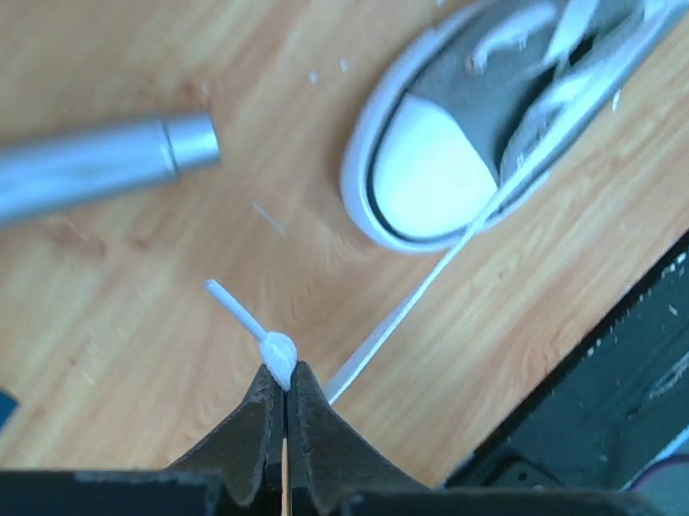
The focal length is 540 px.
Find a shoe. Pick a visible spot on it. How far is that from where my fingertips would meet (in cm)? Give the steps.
Where the fingertips would meet: pixel (286, 369), depth ≈ 14.9 cm
Shoe: pixel (494, 90), depth ≈ 22.2 cm
Ahead = object depth - fingertip depth = 22.2 - 14.9 = 7.3 cm
Right of the fingertips ≈ 8.5 cm
Down from the fingertips ≈ -10.6 cm
Distance = √(ahead² + right² + down²) = √(7.3² + 8.5² + (-10.6)²) = 15.4 cm
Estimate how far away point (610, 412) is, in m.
0.374
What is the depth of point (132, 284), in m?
0.281
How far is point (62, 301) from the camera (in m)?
0.278
